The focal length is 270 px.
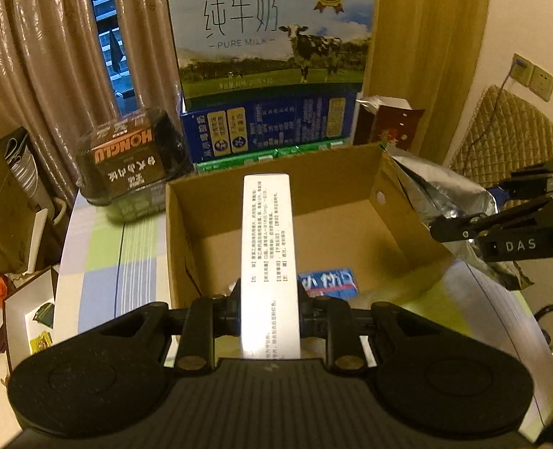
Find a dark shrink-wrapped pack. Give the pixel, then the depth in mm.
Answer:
(132, 164), 360 mm

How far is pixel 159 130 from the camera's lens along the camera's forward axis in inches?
14.20

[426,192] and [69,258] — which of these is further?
[69,258]

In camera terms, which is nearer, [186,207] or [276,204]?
[276,204]

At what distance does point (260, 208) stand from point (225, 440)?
0.11 metres

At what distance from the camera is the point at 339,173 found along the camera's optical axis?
0.41 metres

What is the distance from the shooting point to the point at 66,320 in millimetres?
324

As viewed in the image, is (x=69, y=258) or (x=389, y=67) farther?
(x=389, y=67)

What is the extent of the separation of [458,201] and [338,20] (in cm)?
28.2

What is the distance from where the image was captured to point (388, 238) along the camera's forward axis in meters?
0.43

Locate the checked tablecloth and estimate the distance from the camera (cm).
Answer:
[99, 272], 38.5 cm

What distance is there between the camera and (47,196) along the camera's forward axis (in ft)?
3.49

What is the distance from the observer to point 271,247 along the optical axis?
4.78 inches

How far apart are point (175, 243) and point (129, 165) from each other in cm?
17.1

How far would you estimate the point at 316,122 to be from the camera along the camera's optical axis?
1.351 feet

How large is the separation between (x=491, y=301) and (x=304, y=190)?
0.39 meters

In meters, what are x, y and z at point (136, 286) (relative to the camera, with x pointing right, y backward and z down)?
(-0.218, -0.375, 0.098)

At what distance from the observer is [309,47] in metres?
0.31

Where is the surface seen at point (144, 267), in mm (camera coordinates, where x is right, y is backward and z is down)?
(-213, -397, 71)

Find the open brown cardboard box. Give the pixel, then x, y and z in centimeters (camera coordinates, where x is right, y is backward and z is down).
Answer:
(396, 207), at (19.5, -41.0, -2.7)

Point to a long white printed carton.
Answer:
[268,251]
